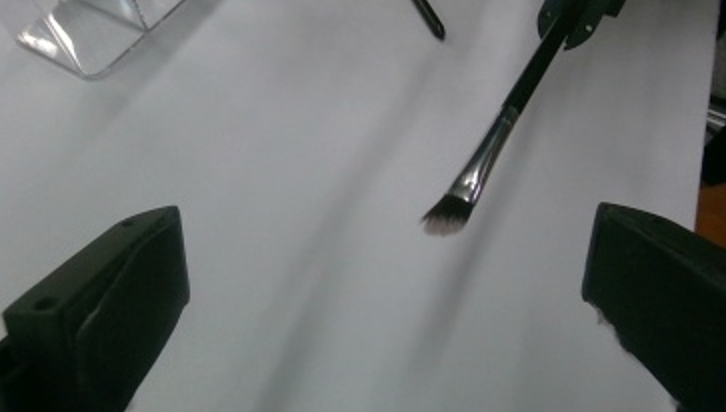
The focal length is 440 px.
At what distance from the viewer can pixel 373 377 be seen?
17.4 centimetres

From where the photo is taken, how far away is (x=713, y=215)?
12.11 inches

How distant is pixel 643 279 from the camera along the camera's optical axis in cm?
7.9

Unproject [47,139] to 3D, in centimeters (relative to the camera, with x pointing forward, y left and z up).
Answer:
(20.1, 15.4, 3.3)

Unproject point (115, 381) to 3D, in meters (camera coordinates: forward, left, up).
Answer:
(0.065, 0.038, -0.027)

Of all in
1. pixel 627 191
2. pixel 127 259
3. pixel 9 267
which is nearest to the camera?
pixel 127 259

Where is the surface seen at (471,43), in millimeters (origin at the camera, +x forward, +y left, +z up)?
(264, -65, 99)

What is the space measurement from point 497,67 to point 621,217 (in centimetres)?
19.6

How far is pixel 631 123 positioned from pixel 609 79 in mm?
32

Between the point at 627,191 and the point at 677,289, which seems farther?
the point at 627,191

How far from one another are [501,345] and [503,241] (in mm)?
48

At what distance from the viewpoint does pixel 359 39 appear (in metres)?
0.255

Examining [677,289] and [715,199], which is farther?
[715,199]

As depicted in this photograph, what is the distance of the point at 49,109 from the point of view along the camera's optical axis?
0.685 feet

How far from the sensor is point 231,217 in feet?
0.643

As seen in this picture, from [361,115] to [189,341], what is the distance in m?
0.137

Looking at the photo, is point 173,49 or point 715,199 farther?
point 715,199

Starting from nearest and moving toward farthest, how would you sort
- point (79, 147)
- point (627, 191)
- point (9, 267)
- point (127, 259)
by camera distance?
point (127, 259)
point (9, 267)
point (79, 147)
point (627, 191)

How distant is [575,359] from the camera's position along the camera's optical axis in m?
0.187

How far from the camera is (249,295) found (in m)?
0.182

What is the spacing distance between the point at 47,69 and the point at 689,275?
278 mm

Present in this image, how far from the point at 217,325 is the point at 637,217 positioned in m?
0.151

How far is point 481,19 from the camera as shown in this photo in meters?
0.274
